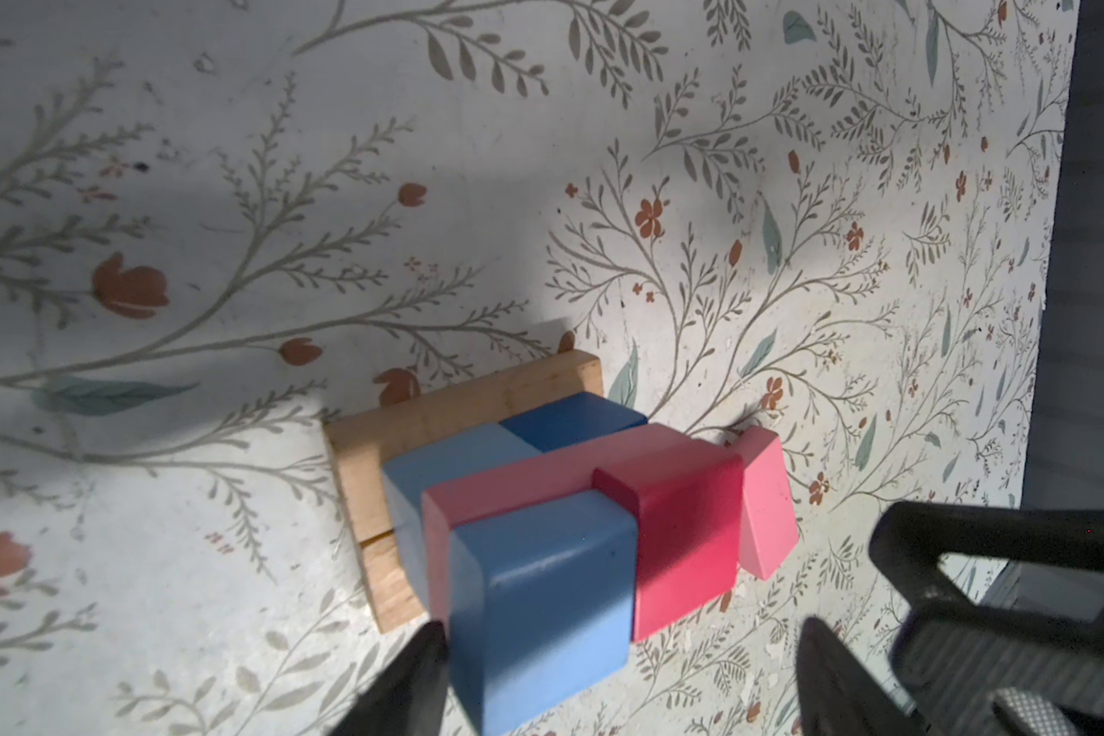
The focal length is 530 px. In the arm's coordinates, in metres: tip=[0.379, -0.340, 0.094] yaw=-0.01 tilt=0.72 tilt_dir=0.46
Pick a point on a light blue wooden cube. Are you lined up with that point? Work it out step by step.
Light blue wooden cube: pixel (552, 612)
Spot straight below the gripper: (610, 647)
Gap right in the picture ≈ -0.011 m
Gap up in the picture ≈ 0.011 m
Picture right, in the arm's axes = (cos(yaw), sin(yaw)) = (cos(-0.01), sin(-0.01)) = (1.000, -0.010)
Picture up, in the arm's axes = (-sin(yaw), cos(yaw)) = (0.010, 1.000)
Move = gap right × picture right + gap up × picture up = -0.011 × (1.000, -0.010) + 0.011 × (0.010, 1.000) = (-0.011, 0.011) m
Target = tip + move = (0.379, -0.340) + (-0.011, 0.011) = (0.368, -0.329) m
Distance to move = √((-0.011)² + 0.011²) = 0.016 m
Lined up (within 0.02 m)? 0.016 < 0.02, so yes
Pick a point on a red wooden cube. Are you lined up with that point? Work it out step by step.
Red wooden cube: pixel (681, 538)
Spot straight below the gripper: (610, 647)
Gap right in the picture ≈ 0.018 m
Gap up in the picture ≈ 0.014 m
Picture right, in the arm's axes = (cos(yaw), sin(yaw)) = (cos(-0.01), sin(-0.01)) = (1.000, -0.010)
Picture up, in the arm's axes = (-sin(yaw), cos(yaw)) = (0.010, 1.000)
Move = gap right × picture right + gap up × picture up = 0.018 × (1.000, -0.010) + 0.014 × (0.010, 1.000) = (0.018, 0.014) m
Target = tip + move = (0.379, -0.340) + (0.018, 0.014) = (0.397, -0.326) m
Distance to move = √(0.018² + 0.014²) = 0.023 m
Lined up (within 0.02 m)? 0.023 ≥ 0.02, so no
